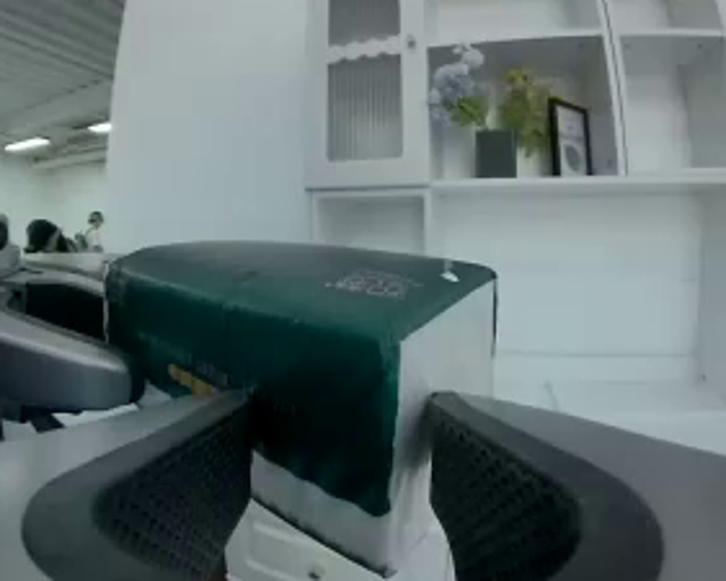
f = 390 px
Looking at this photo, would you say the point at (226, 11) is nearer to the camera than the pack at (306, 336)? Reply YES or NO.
NO
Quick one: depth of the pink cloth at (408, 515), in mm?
not visible
